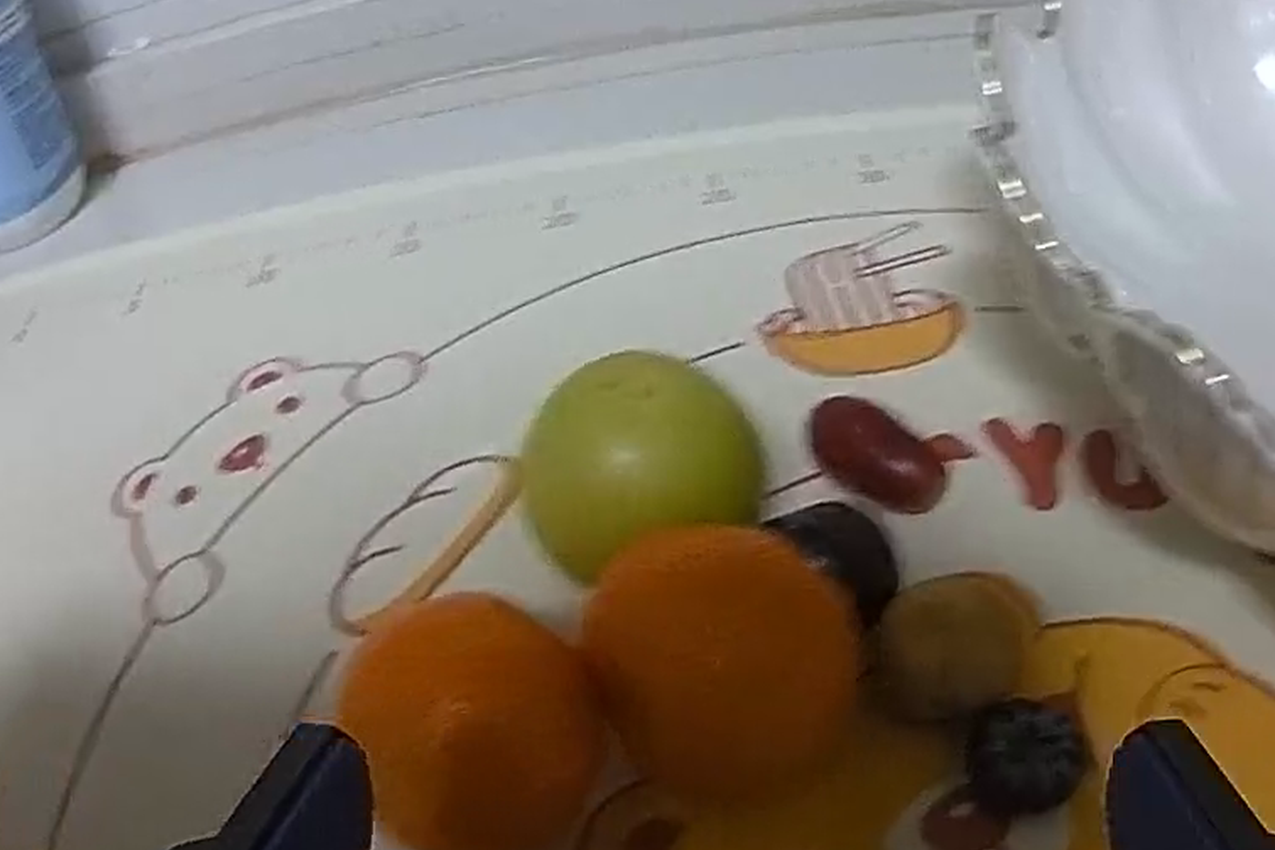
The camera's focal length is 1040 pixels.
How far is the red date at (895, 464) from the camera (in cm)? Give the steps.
Physical size ≈ 3.2 cm
Opposite edges: (808, 425), (947, 487)
Size in pixels = √((947 - 808)² + (487 - 425)²) = 152 px
Distance = focal length × physical size / size in pixels = 1040 × 3.2 / 152 = 21.9 cm
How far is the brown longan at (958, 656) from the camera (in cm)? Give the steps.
Physical size ≈ 2.4 cm
Opposite edges: (948, 574), (965, 712)
Size in pixels = √((965 - 948)² + (712 - 574)²) = 139 px
Distance = focal length × physical size / size in pixels = 1040 × 2.4 / 139 = 18.0 cm
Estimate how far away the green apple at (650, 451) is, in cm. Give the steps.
Physical size ≈ 4.8 cm
Opposite edges: (516, 503), (748, 414)
Size in pixels = √((748 - 516)² + (503 - 414)²) = 248 px
Distance = focal length × physical size / size in pixels = 1040 × 4.8 / 248 = 20.1 cm
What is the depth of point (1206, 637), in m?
0.192
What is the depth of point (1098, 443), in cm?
23.3
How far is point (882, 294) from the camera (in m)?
0.277
